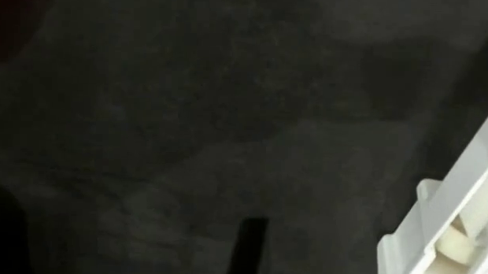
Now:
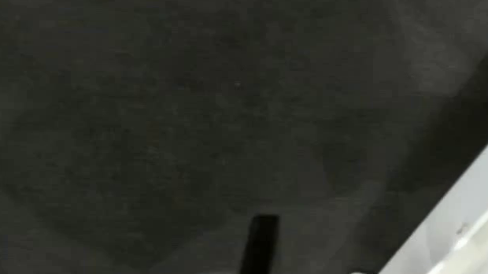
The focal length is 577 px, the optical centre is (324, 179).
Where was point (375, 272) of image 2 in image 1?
[441, 177]
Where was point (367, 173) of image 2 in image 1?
[434, 86]
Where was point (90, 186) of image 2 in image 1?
[203, 118]
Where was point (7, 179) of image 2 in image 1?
[133, 118]
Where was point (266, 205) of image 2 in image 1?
[349, 123]
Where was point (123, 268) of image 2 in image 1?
[226, 193]
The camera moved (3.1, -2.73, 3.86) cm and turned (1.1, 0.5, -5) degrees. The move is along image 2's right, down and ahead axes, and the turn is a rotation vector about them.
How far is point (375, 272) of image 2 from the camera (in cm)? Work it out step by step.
Same point in image 1: (441, 177)
Lens distortion: small
With the camera's turn undone = (441, 177) rotated by (-1.1, -0.5, 5) degrees = (435, 198)
Parallax in y = 198 - 272 = -74 px
Pixels from centre = 198 - 179 = 19 px
Depth = (focal length × move down - pixels from centre × move ahead) / parallax = (577 × (-2.73) - 19 × 3.86) / (-74) = (-1575.21 - 73.34) / (-74) = -1648.55 / (-74) = 22.3 cm
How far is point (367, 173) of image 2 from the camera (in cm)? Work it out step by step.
Same point in image 1: (434, 86)
Lens distortion: small
With the camera's turn undone = (434, 86) rotated by (-1.1, -0.5, 5) degrees = (436, 107)
Parallax in x = 436 - 367 = 69 px
Pixels from centre = 436 - 324 = 112 px
Depth = (focal length × move right - pixels from centre × move ahead) / parallax = (577 × 3.1 - 112 × 3.86) / 69 = (1788.7 - 432.32) / 69 = 1356.38 / 69 = 19.7 cm
